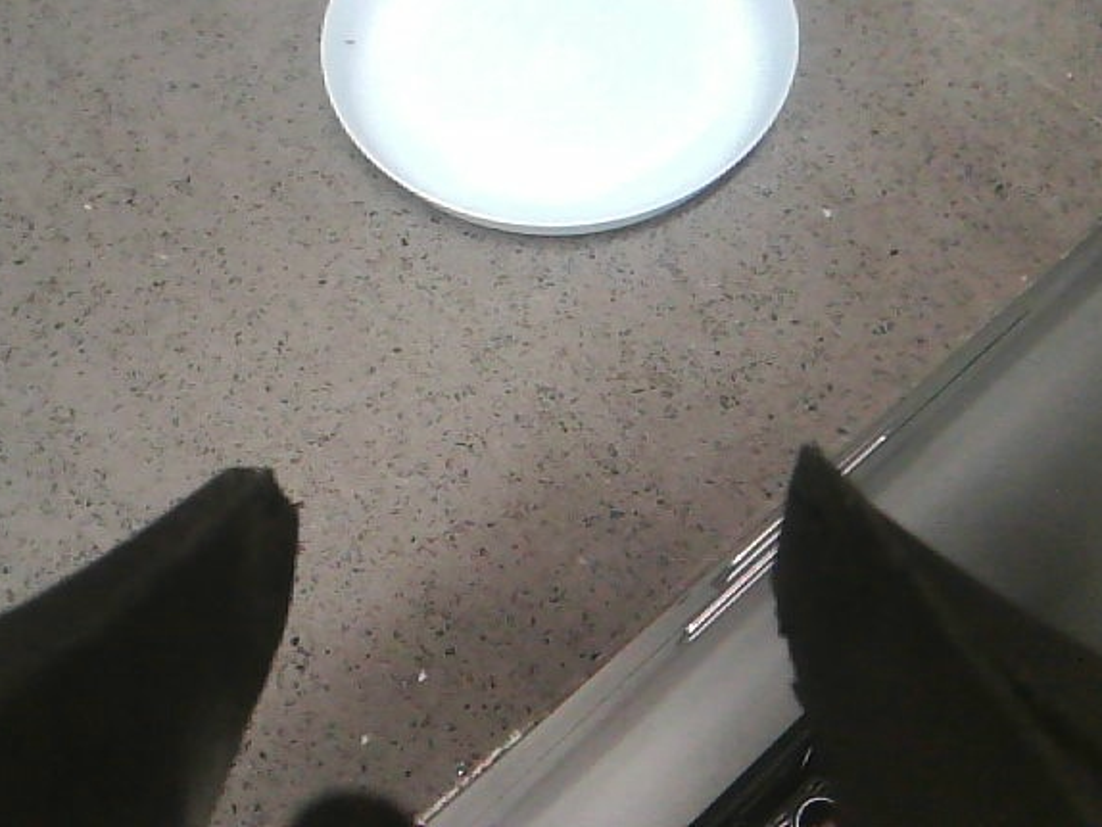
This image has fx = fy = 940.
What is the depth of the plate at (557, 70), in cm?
35.8
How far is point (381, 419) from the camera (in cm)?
31.6
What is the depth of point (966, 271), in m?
0.333
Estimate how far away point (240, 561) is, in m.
0.100
